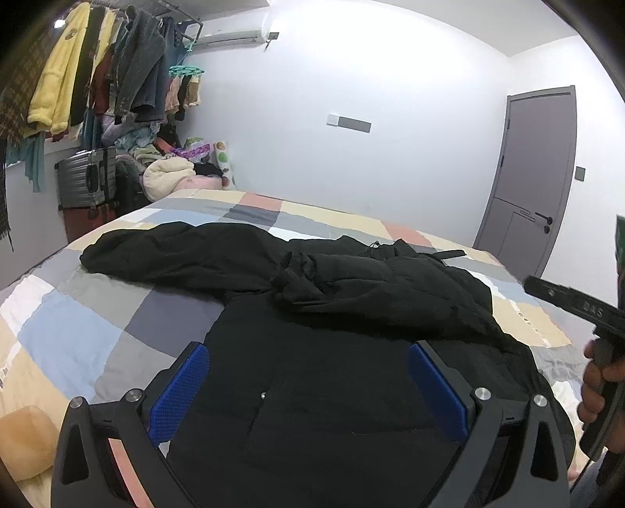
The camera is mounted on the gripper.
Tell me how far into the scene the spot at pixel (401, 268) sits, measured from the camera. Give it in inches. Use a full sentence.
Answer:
The range from the camera to the spot at pixel (401, 268) is 15.5in.
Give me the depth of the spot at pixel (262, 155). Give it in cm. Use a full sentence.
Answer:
From the lens, the spot at pixel (262, 155) is about 179.0cm away.
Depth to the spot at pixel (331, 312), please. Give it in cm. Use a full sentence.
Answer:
Seen from the camera, the spot at pixel (331, 312) lies at a depth of 32.8cm.
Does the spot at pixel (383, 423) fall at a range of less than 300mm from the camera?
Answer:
yep
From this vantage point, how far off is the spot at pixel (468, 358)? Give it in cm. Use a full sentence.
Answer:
Along the camera's viewing axis, the spot at pixel (468, 358) is 31.0cm out.
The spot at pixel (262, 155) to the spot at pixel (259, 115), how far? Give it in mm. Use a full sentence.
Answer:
The spot at pixel (259, 115) lies at a distance from the spot at pixel (262, 155) of about 361mm.
